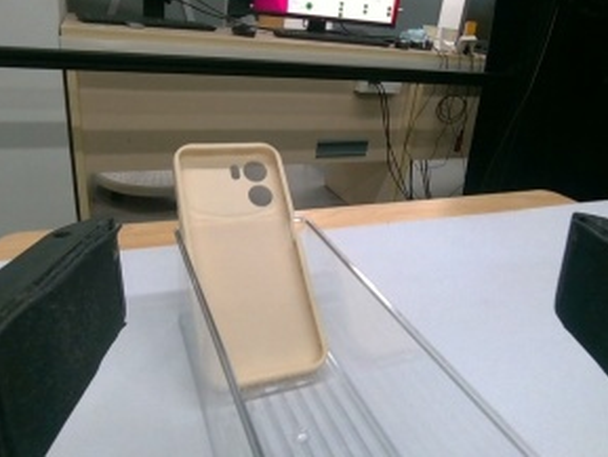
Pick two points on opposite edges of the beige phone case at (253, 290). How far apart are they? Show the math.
True span: about 16.8 cm
Opposite edges: (219, 144), (275, 380)
Span in the image = sqrt((275 - 219)^2 + (380 - 144)^2) = 243 px
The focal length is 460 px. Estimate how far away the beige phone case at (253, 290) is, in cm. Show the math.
Distance = focal length * true span / span in the image = 460 * 16.8 / 243 = 31.8 cm
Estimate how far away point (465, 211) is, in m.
0.637
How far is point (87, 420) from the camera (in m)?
0.247
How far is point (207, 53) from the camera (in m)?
1.372
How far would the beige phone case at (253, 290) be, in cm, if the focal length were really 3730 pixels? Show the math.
Distance = focal length * true span / span in the image = 3730 * 16.8 / 243 = 257.9 cm
